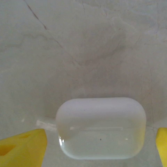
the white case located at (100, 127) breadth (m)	0.058
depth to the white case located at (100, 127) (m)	0.086
